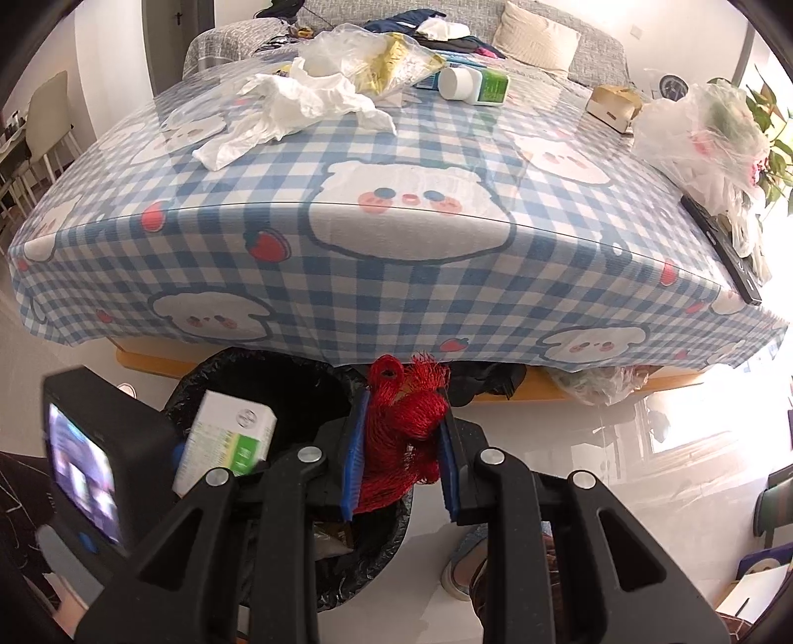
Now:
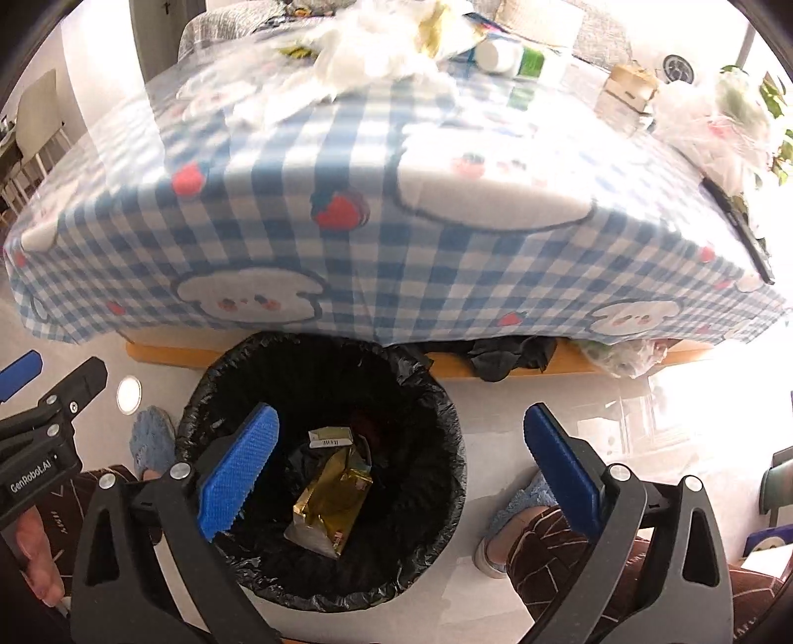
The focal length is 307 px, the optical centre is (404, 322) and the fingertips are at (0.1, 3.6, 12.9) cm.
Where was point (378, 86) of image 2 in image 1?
[326, 123]
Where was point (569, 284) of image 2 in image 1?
[506, 311]
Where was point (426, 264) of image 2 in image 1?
[351, 292]
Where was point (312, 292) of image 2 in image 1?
[260, 314]
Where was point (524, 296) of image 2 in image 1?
[460, 323]
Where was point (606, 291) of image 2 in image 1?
[550, 318]
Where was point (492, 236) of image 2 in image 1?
[406, 266]
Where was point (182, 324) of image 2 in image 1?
[160, 336]
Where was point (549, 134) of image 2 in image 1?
[491, 161]
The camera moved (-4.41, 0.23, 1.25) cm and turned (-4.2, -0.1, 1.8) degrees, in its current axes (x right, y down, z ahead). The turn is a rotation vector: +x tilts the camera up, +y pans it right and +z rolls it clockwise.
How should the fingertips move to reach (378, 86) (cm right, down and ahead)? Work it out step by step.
Same point in image 1: (326, 123)
Lens distortion: too large to triangulate
Estimated depth ≈ 16.5 cm
Right of the camera ≈ -1.8 cm
Down from the camera ≈ -16.3 cm
From the fingertips = (right, down, depth) − fingertips = (-1.8, -16.3, 16.5) − (0.1, 3.6, 12.9) = (-1.9, -19.9, 3.6) cm
Is that point where the fingertips would close? no
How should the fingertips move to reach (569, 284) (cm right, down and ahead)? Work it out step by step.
Same point in image 1: (506, 311)
Lens distortion: too large to triangulate
Estimated depth ≈ 18.6 cm
Right of the camera ≈ 11.3 cm
Down from the camera ≈ -2.6 cm
From the fingertips = (right, down, depth) − fingertips = (11.3, -2.6, 18.6) − (0.1, 3.6, 12.9) = (11.2, -6.2, 5.7) cm
Is that point where the fingertips would close? no
